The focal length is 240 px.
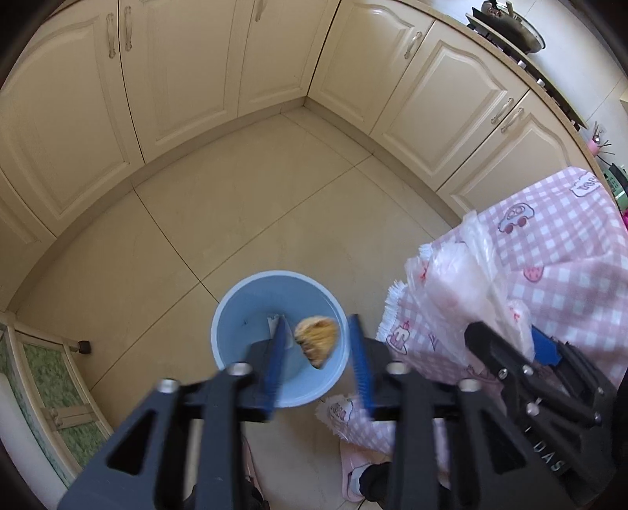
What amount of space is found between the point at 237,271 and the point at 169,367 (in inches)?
13.94

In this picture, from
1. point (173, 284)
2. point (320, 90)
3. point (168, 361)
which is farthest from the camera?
point (320, 90)

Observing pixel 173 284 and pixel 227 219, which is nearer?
pixel 173 284

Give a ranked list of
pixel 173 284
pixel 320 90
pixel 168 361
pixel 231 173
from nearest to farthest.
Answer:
pixel 168 361, pixel 173 284, pixel 231 173, pixel 320 90

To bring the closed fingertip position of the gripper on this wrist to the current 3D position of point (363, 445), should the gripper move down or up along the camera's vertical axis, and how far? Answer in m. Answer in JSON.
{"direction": "down", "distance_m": 0.320}

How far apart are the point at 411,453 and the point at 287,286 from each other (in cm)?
45.4

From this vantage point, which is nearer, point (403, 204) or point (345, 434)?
point (345, 434)

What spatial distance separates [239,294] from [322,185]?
63.3 cm

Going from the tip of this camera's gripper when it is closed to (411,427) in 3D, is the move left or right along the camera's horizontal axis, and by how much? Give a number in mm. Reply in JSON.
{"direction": "right", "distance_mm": 25}

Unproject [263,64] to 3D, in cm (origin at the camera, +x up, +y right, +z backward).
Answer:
(77.7, -20.6, -70.2)

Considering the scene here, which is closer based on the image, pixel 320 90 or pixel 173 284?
pixel 173 284

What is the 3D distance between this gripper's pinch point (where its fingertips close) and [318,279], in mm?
630

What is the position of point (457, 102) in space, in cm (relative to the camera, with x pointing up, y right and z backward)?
(60.2, 53.4, -64.8)

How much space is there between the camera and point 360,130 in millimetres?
1040

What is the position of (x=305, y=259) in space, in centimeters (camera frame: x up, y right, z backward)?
(0.9, -3.5, -77.7)

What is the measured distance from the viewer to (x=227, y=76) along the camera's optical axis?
634mm

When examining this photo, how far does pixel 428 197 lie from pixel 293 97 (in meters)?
0.837

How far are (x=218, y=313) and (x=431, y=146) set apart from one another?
996 mm

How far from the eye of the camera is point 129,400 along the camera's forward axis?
448 mm

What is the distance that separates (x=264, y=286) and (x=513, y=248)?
17.39 inches

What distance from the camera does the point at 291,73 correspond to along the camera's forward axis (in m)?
0.851

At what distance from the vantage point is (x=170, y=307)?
23.52 inches

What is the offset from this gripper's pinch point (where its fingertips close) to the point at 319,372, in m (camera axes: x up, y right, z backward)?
(-0.196, 0.008, -0.338)

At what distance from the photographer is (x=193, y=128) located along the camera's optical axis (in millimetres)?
725

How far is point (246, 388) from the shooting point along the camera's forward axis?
0.071 m

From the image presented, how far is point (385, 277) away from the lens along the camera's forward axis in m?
0.832

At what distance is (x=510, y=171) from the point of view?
666mm
